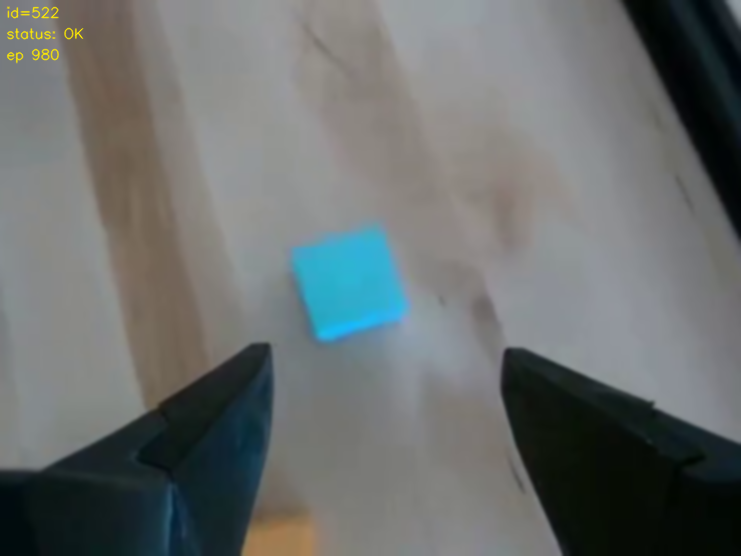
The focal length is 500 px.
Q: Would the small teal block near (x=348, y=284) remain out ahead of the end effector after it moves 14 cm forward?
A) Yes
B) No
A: B) No
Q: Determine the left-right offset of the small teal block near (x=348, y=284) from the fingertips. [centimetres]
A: left by 1.0 cm
